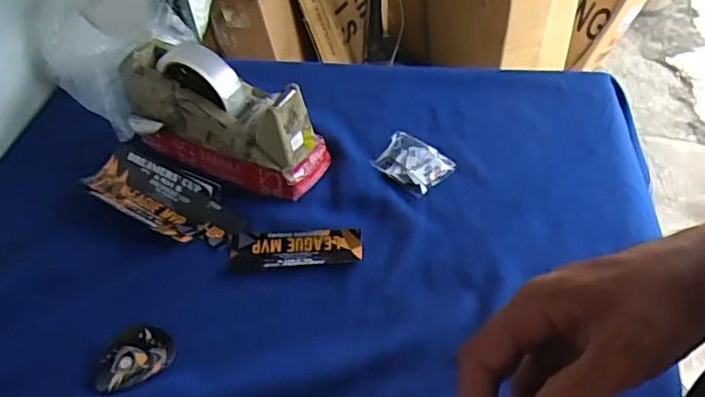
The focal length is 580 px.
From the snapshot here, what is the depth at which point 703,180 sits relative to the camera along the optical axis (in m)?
1.821

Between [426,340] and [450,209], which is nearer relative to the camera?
[426,340]

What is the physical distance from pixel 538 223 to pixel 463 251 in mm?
82

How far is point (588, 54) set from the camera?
2.145 meters

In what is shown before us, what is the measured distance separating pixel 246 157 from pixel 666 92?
2209mm

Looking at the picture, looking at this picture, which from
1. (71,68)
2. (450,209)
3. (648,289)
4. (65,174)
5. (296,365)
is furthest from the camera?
(71,68)

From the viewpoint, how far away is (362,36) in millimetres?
1791

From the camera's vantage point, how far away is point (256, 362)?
1.551ft

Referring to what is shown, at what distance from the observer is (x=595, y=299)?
0.946ft

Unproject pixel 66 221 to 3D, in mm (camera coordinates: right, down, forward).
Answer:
(-282, 23, 574)

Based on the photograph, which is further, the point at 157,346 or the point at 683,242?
the point at 157,346

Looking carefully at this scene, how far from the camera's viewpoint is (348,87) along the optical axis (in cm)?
70.6

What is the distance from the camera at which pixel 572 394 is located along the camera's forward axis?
27.6 cm

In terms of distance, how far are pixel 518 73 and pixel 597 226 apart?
22.7 cm

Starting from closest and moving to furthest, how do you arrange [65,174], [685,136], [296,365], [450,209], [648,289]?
[648,289] < [296,365] < [450,209] < [65,174] < [685,136]

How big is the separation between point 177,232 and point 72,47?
0.968 ft

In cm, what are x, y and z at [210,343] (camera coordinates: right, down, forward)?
(-11.9, 12.2, 48.6)

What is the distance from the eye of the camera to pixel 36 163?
0.660 m

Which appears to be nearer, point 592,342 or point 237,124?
point 592,342

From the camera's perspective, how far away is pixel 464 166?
60.5cm

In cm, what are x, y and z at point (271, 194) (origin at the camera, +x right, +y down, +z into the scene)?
(-8.3, -0.4, 59.4)

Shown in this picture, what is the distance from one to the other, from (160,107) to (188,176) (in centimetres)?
7.6

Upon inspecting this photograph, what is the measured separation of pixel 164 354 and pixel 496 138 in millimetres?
391
